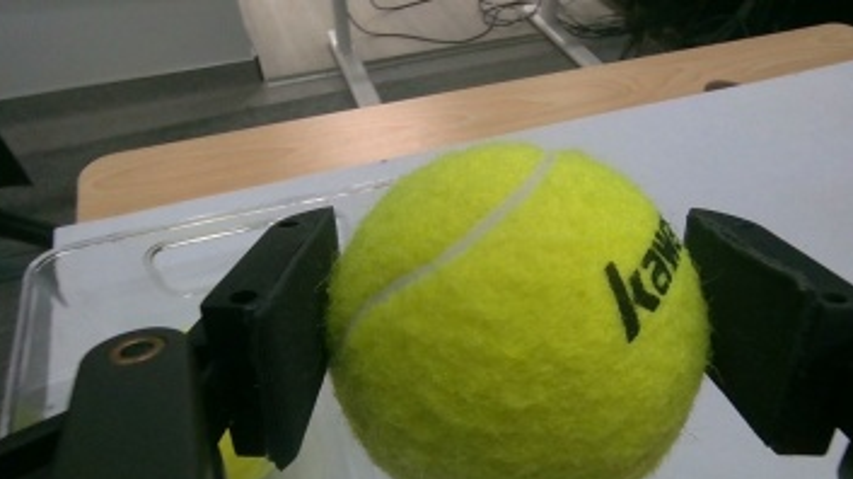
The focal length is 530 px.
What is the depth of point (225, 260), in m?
0.30
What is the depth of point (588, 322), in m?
0.08
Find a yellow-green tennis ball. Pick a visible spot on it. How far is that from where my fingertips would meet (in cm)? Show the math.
Where the fingertips would meet: pixel (498, 267), depth ≈ 10.8 cm
Yellow-green tennis ball: pixel (515, 330), depth ≈ 7.7 cm
Forward = object depth - fingertip depth = 7.7 - 10.8 = -3.1 cm
Right of the fingertips ≈ 0.1 cm
Down from the fingertips ≈ 1.0 cm
Distance = √(forward² + right² + down²) = √((-3.1)² + 0.1² + 1.0²) = 3.3 cm
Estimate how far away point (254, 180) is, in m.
0.38
